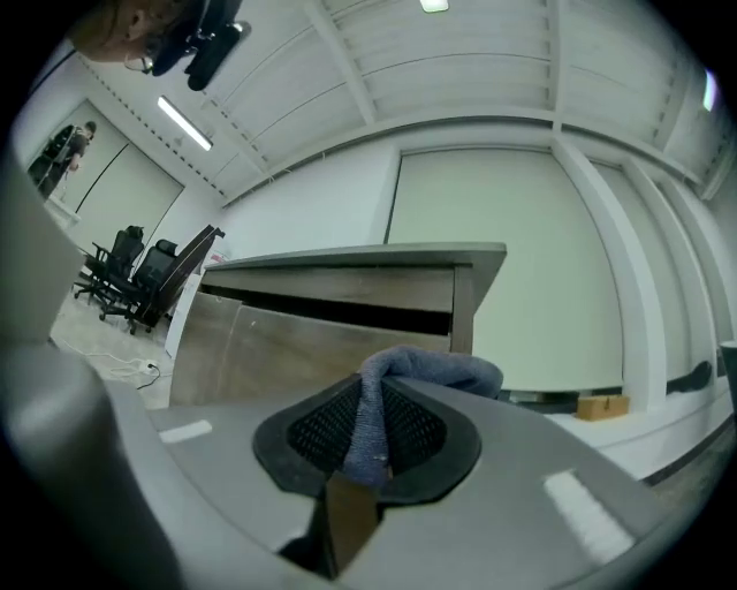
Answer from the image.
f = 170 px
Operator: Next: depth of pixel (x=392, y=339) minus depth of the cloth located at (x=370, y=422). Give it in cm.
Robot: Approx. 6.5 cm
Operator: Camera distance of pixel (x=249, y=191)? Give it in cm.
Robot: Approx. 250.4 cm
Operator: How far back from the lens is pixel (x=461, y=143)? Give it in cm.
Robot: Approx. 122.6 cm
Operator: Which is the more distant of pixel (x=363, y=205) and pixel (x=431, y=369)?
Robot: Pixel (x=363, y=205)
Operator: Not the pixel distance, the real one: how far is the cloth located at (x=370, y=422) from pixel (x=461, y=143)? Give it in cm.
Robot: Approx. 204.6 cm
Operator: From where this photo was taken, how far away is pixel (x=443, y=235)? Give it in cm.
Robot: Approx. 101.5 cm
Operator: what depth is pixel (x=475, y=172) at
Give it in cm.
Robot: Approx. 109.9 cm
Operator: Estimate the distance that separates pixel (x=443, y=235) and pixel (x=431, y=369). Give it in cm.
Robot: Approx. 107.7 cm
